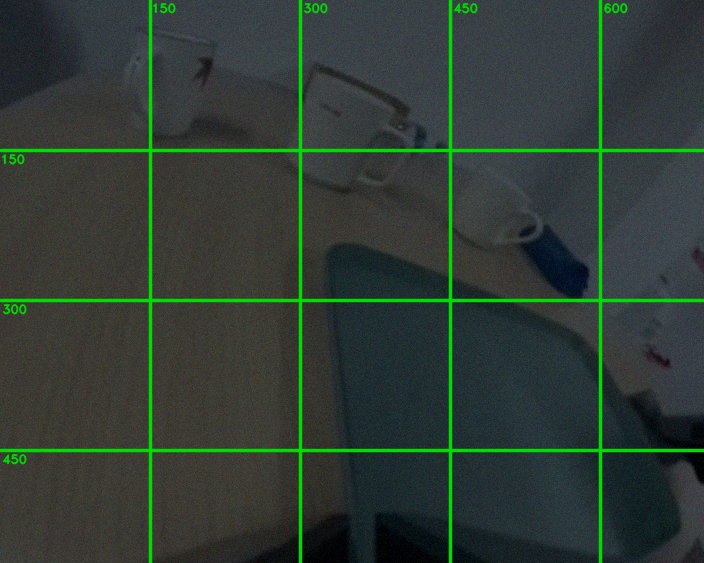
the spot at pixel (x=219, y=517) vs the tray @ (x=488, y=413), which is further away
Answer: the tray @ (x=488, y=413)
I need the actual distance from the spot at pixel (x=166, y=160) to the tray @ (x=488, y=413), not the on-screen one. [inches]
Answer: about 12.6in
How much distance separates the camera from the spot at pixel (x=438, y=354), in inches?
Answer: about 8.0in
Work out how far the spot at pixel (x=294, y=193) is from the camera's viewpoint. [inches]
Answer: about 12.6in
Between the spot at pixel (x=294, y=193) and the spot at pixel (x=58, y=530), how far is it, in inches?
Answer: about 12.0in
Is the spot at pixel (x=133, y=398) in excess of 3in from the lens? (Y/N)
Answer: Y
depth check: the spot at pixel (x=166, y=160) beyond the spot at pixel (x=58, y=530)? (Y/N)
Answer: Y
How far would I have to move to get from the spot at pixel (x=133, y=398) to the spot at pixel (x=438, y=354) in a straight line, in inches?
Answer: about 6.6in
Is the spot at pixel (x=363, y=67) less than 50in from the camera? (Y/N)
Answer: Y
